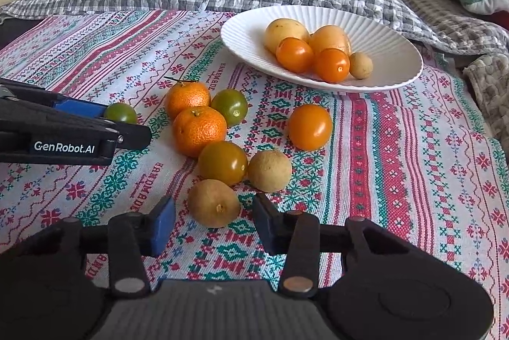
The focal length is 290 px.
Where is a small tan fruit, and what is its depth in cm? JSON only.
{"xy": [269, 168], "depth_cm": 16.4}
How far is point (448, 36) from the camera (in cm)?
29.7
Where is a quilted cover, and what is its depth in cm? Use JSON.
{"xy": [410, 159], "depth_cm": 18.3}
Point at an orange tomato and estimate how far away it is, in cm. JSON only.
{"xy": [310, 123], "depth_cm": 19.0}
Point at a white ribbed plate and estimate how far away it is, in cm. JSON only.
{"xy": [397, 62], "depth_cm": 23.8}
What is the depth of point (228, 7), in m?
0.417
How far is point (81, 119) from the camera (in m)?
0.131
